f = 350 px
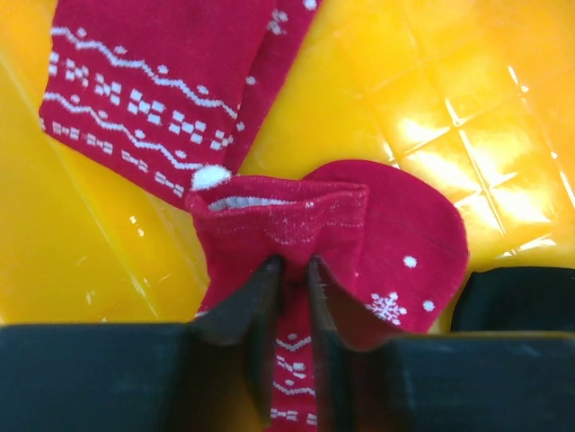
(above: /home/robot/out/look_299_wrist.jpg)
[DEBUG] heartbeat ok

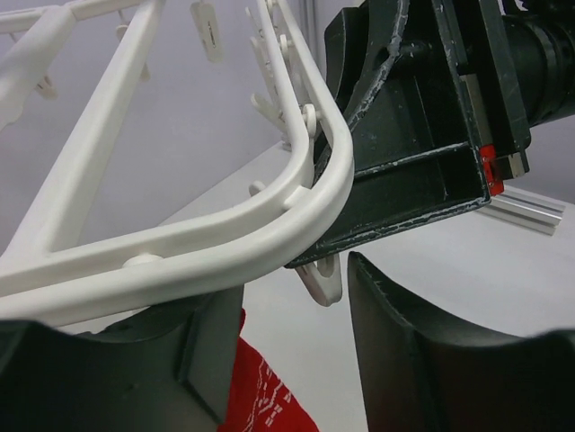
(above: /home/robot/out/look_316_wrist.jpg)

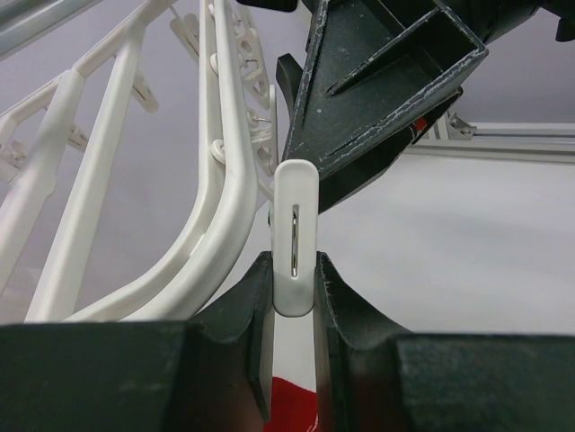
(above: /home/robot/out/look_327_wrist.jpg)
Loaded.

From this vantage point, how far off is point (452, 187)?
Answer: About 63.2cm
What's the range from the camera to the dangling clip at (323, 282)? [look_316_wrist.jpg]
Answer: About 12.5cm
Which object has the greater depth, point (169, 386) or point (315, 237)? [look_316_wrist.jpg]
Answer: Point (315, 237)
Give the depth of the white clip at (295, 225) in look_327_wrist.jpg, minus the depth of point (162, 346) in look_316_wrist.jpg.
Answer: 6.2cm
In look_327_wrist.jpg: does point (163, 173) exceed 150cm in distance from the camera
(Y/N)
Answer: N
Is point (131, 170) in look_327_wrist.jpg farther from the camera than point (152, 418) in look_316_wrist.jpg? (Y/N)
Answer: Y
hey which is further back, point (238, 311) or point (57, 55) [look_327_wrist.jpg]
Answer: Point (57, 55)
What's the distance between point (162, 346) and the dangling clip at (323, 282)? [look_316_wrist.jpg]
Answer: About 7.3cm
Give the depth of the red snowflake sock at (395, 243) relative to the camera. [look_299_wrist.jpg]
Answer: About 14.2cm
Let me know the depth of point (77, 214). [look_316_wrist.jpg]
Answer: About 11.4cm
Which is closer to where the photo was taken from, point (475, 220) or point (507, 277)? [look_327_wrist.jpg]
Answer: Point (507, 277)
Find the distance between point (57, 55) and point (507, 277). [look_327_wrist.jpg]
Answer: About 69.7cm
